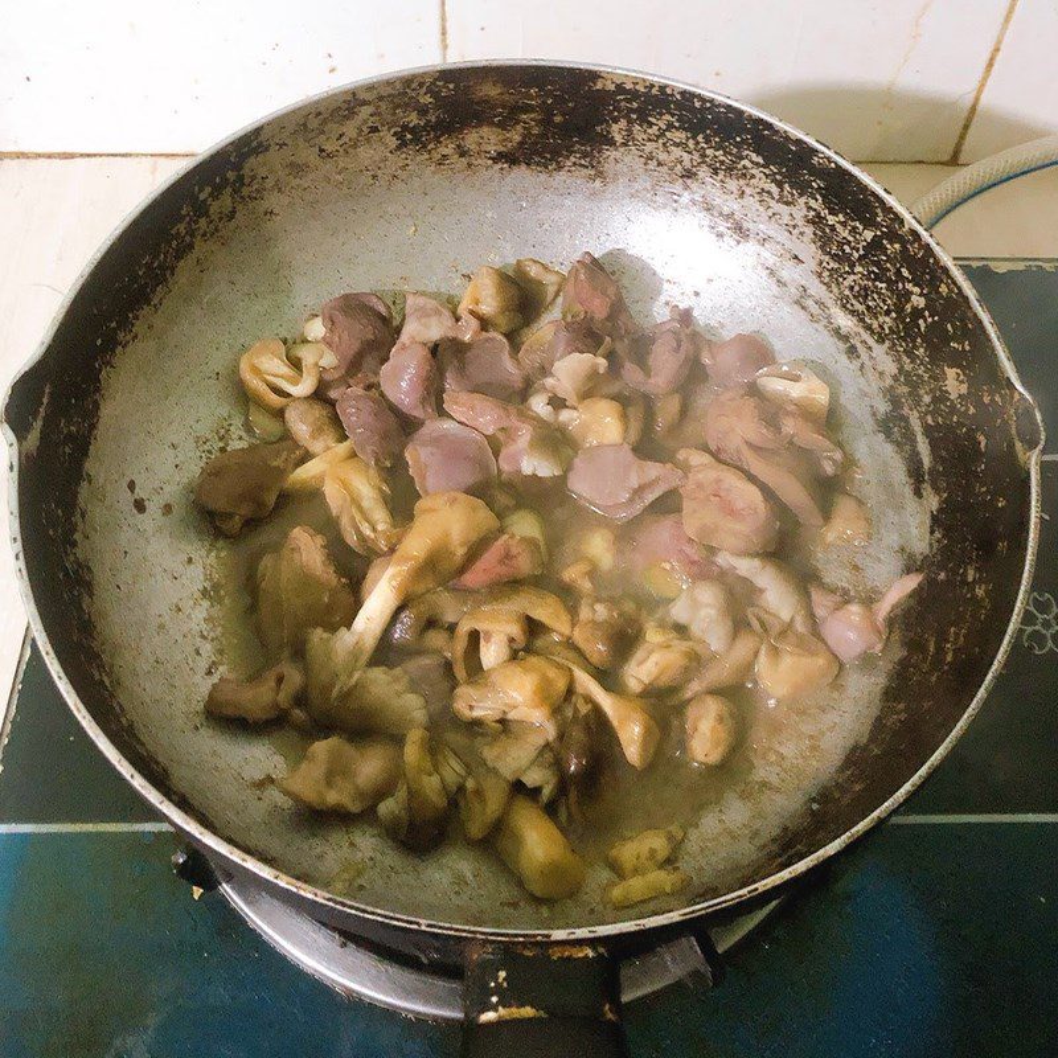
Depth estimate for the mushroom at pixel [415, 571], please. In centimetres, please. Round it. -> About 41 cm from the camera.
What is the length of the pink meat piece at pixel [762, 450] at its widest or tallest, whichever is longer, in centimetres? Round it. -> I'd guess 5 cm.
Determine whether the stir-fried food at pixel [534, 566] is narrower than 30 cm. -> Yes
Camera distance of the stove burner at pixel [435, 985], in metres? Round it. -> It's about 0.39 m away.
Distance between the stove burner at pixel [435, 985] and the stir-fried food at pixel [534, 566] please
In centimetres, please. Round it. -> They're about 12 cm apart.
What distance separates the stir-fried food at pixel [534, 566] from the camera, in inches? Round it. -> The camera is 17 in from the stir-fried food at pixel [534, 566].
